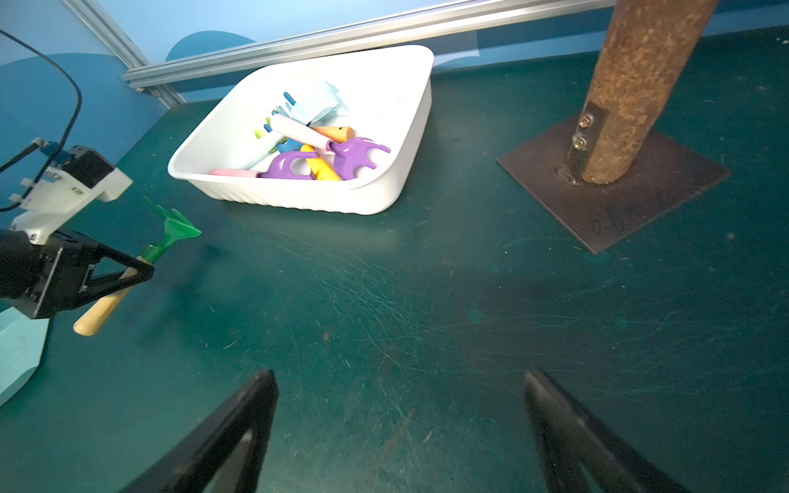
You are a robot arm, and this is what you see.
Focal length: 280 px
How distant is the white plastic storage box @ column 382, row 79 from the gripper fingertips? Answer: Roughly 437 mm.
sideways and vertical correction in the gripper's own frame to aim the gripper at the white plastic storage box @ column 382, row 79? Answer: Left by 21 mm, up by 99 mm.
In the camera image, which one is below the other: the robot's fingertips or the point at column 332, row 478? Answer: The point at column 332, row 478.
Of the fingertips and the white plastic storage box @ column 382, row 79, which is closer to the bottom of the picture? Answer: The fingertips.
